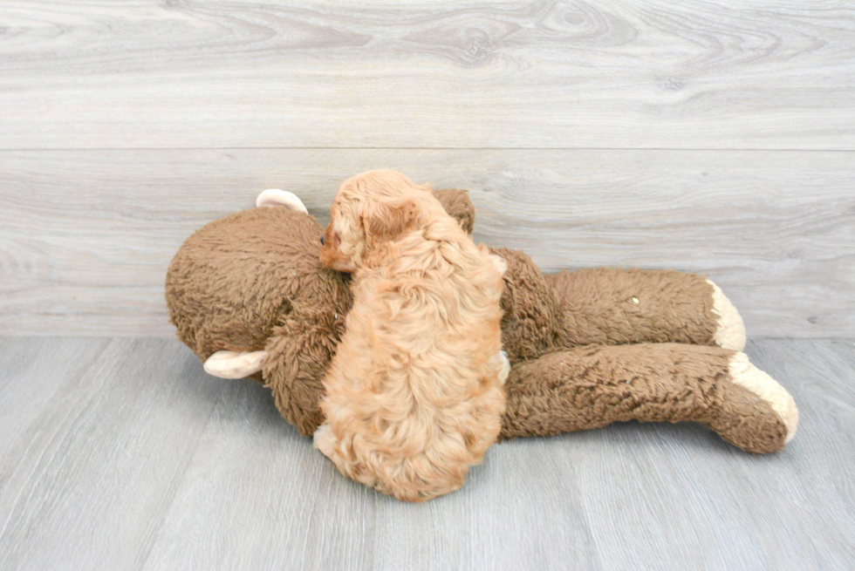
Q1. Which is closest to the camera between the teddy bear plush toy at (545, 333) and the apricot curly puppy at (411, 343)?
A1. The apricot curly puppy is nearer.

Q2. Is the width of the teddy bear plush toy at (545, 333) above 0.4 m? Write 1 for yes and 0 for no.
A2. 0

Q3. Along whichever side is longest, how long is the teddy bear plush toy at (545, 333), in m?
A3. Maybe 0.553 m.

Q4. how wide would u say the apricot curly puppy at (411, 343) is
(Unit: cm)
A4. Close to 12.3 cm.

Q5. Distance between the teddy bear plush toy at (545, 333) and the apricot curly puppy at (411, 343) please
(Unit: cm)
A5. 16.9 cm

